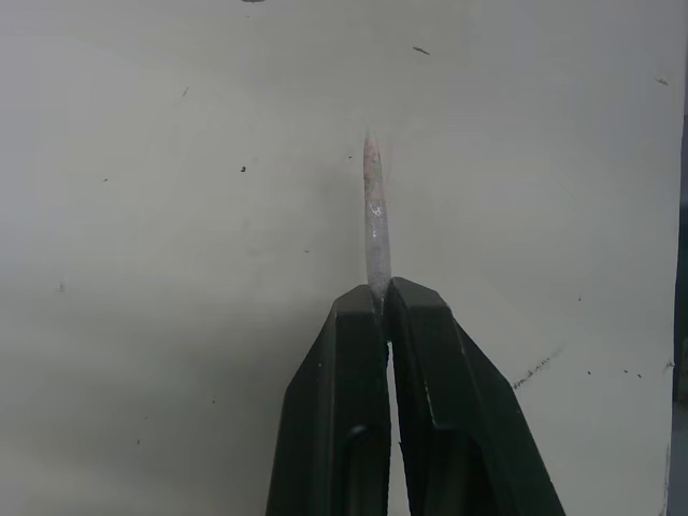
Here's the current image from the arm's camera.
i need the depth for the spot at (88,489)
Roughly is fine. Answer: 88 mm.
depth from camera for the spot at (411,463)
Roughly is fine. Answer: 67 mm.
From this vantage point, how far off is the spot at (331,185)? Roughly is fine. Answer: 126 mm.
